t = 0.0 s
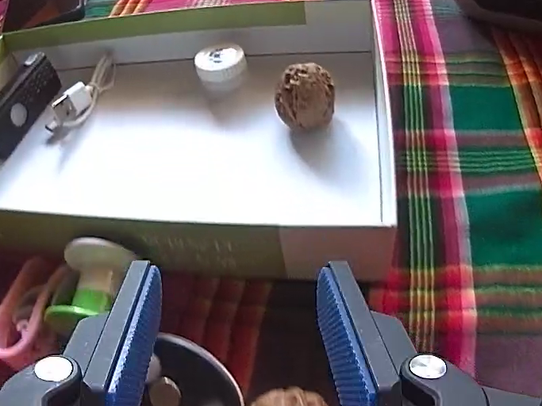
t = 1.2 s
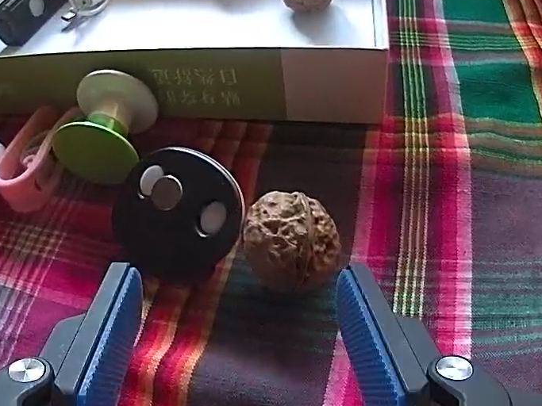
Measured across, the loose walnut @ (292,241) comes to 2.8 cm.
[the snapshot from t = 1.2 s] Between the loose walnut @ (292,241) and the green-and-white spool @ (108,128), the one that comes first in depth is the loose walnut.
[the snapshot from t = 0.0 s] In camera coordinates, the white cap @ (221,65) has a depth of 24.9 cm.
